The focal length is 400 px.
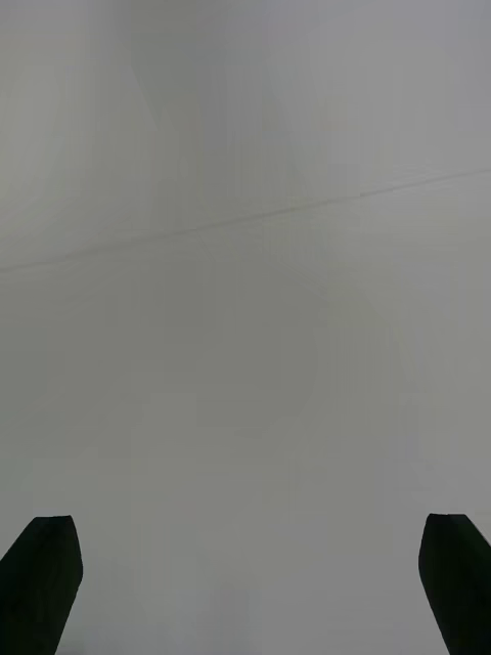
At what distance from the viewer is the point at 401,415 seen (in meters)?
0.30

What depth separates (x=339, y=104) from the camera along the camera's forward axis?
35.8 centimetres

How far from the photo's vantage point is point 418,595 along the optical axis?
27.2 cm

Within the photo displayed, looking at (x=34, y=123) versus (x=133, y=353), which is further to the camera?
(x=34, y=123)

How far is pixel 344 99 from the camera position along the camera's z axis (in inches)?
14.11

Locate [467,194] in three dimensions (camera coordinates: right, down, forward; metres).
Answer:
(0.185, -0.109, 0.323)

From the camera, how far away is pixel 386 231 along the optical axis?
32.8 cm

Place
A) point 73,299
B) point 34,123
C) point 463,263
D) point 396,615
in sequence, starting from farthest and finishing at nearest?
point 34,123 → point 73,299 → point 463,263 → point 396,615

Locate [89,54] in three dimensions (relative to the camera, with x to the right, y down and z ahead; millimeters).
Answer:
(-157, -287, 415)

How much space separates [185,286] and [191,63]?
0.754 ft

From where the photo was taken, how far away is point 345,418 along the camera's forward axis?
303mm

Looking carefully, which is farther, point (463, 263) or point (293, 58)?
point (293, 58)

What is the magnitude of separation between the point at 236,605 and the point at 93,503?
13.4 centimetres

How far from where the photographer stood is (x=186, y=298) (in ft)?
1.12

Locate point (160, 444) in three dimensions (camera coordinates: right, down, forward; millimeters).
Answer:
(-64, 92, 320)

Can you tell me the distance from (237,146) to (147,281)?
14.8 cm

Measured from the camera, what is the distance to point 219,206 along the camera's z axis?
35.5 cm

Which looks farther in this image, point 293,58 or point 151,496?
point 293,58

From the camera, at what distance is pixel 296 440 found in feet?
1.00

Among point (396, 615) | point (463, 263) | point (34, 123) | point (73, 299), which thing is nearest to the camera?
point (396, 615)

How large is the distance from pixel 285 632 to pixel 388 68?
467 millimetres

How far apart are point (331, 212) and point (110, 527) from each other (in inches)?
12.27

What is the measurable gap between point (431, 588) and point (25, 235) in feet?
1.34
